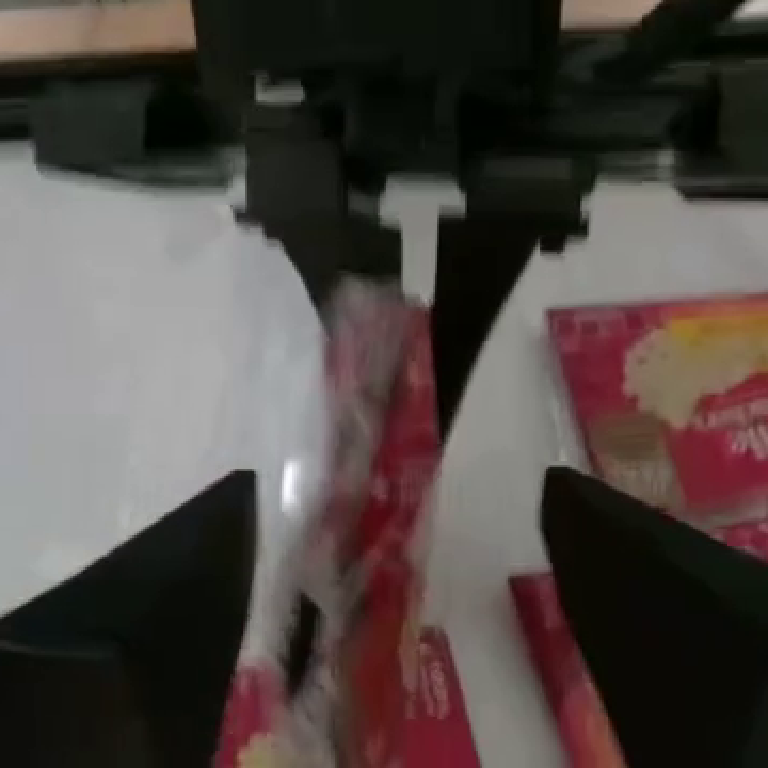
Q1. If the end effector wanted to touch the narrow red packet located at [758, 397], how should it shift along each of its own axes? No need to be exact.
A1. 16 cm to the right, 4 cm down, 17 cm forward.

